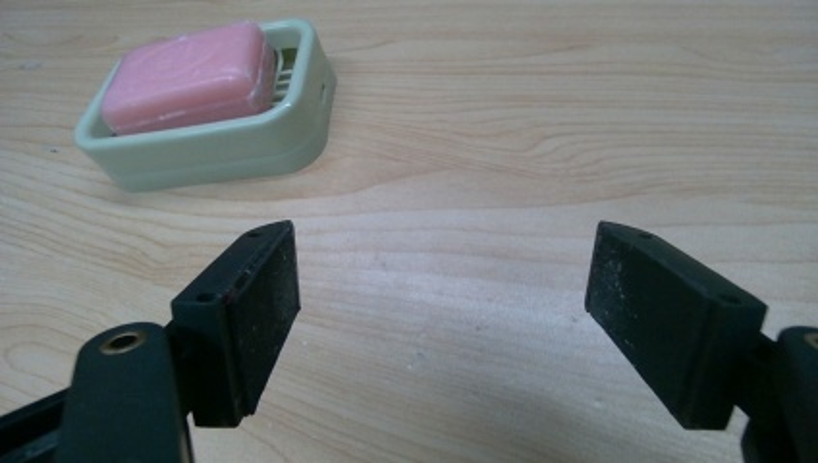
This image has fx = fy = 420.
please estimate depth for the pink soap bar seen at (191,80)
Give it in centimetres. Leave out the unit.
19.2
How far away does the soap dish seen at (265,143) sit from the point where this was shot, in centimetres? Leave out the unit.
19.4
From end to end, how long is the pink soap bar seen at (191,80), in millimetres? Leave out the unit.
81
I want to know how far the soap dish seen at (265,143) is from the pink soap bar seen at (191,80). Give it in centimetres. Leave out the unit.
4.4
